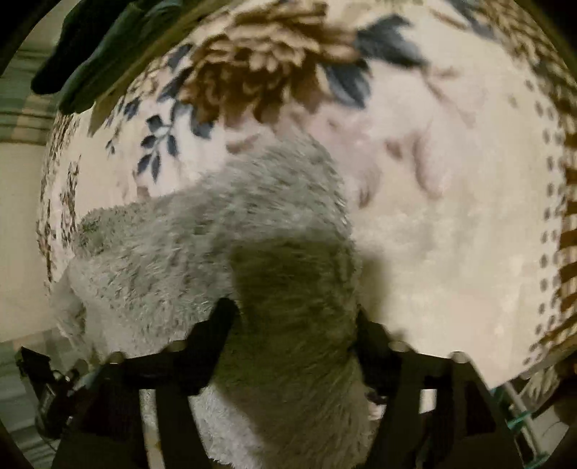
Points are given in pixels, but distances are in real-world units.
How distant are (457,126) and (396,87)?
0.166 feet

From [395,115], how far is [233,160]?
0.413ft

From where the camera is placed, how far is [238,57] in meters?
0.15

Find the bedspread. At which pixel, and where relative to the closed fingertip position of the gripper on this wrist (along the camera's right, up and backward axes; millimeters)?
[450,224], offset (106, 50, 12)

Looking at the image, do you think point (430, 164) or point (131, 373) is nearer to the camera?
point (131, 373)

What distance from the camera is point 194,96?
0.582ft

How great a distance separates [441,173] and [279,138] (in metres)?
0.12

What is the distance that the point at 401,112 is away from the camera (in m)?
0.12

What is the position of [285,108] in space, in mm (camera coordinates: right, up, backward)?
(-2, 104, -146)

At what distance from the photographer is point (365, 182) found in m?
0.13

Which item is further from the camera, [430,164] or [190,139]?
[190,139]

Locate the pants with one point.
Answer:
(202, 237)

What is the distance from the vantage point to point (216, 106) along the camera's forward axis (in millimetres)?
168

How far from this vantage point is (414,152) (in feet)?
0.39

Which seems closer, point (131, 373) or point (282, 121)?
point (131, 373)

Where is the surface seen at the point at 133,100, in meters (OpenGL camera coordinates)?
(-0.237, 0.223, -0.223)

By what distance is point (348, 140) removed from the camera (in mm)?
134

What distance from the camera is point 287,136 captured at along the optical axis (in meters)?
0.15

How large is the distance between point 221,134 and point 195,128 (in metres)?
0.04
